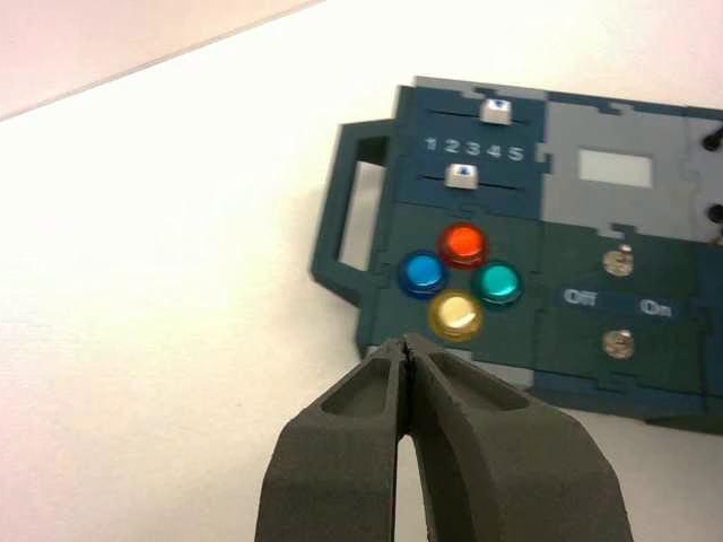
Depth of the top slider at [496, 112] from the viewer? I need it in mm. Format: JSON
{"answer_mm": 336}
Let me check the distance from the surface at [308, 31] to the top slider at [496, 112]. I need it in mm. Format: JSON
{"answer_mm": 260}
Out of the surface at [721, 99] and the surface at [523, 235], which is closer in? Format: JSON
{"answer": "surface at [523, 235]"}
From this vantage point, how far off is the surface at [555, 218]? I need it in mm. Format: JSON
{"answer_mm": 321}
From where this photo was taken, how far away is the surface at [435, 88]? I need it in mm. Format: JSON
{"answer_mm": 361}
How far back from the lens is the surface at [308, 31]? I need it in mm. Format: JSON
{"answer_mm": 501}
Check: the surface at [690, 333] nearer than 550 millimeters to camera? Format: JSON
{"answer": true}
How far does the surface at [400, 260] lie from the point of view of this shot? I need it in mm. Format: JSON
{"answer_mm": 314}
